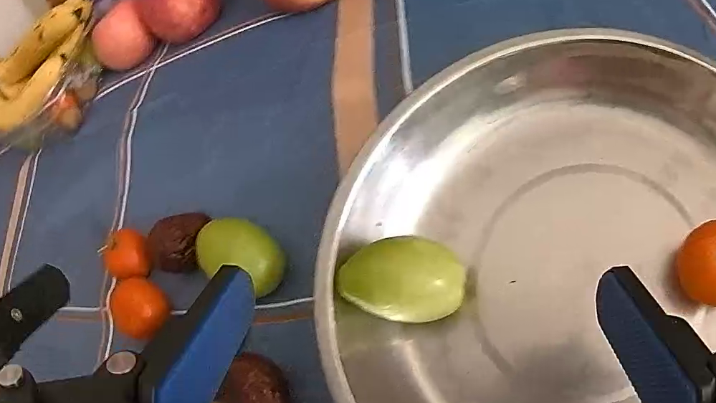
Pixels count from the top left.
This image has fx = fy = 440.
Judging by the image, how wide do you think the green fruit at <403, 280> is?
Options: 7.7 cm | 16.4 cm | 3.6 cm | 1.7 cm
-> 3.6 cm
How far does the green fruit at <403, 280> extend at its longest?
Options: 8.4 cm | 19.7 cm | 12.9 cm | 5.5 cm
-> 5.5 cm
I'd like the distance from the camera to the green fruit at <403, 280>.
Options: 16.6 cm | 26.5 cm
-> 16.6 cm
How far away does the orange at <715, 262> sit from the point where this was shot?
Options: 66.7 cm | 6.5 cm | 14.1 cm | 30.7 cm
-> 14.1 cm
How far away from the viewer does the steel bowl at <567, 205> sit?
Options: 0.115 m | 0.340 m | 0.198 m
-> 0.198 m
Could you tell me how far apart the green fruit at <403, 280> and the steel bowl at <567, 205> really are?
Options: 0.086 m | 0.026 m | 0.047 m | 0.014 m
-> 0.086 m
